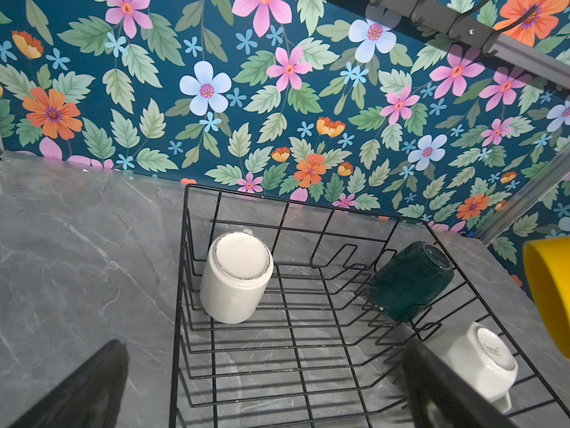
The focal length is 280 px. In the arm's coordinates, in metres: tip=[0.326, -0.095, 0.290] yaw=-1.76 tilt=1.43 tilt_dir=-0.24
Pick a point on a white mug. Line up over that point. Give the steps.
White mug: at (238, 269)
Where the gripper would land: below the image
Error right in the image ≈ 0.018 m
Error up in the image ≈ 0.173 m
Image right, in the arm's axes = (cos(yaw), sin(yaw)) = (cos(-1.76), sin(-1.76)) = (-0.188, -0.982)
Image up, in the arm's axes = (-sin(yaw), cos(yaw)) = (0.982, -0.188)
Move = error right × image right + error up × image up = 0.018 × (-0.188, -0.982) + 0.173 × (0.982, -0.188) = (0.167, -0.050) m
New position = tip + move = (0.326, -0.095) + (0.167, -0.050) = (0.493, -0.145) m
Distance to move = √(0.167² + (-0.050)²) = 0.174 m
Lined up before the move (within 0.02 m)? 0.174 ≥ 0.02, so no
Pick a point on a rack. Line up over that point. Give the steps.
Rack: at (294, 374)
Where the gripper would land: below the image
Error right in the image ≈ 0.126 m
Error up in the image ≈ 0.121 m
Image right, in the arm's axes = (cos(yaw), sin(yaw)) = (cos(-1.76), sin(-1.76)) = (-0.188, -0.982)
Image up, in the arm's axes = (-sin(yaw), cos(yaw)) = (0.982, -0.188)
Move = error right × image right + error up × image up = 0.126 × (-0.188, -0.982) + 0.121 × (0.982, -0.188) = (0.095, -0.146) m
New position = tip + move = (0.326, -0.095) + (0.095, -0.146) = (0.421, -0.241) m
Distance to move = √(0.095² + (-0.146)²) = 0.174 m
Lined up before the move (within 0.02 m)? 0.174 ≥ 0.02, so no
